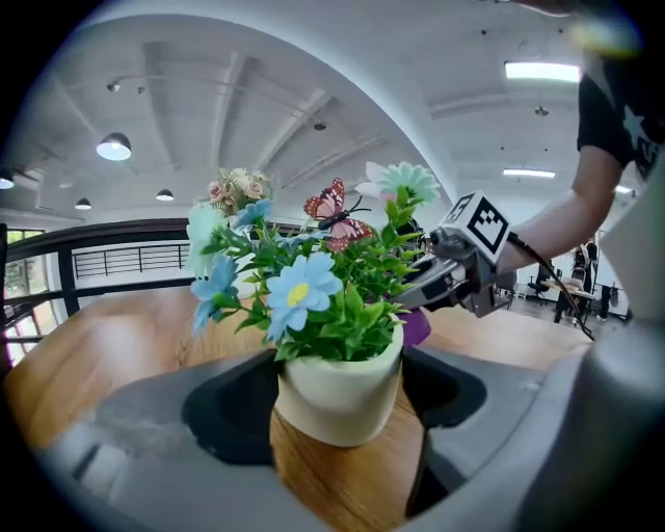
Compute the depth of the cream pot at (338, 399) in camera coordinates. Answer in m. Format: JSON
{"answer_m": 0.07}

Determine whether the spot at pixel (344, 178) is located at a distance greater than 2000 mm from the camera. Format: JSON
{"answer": true}

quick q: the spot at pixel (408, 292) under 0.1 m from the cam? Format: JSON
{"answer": false}

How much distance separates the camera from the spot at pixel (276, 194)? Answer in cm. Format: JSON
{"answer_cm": 545}

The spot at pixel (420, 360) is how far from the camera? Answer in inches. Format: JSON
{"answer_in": 3}

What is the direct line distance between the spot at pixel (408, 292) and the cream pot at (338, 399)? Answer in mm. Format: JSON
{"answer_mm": 152}

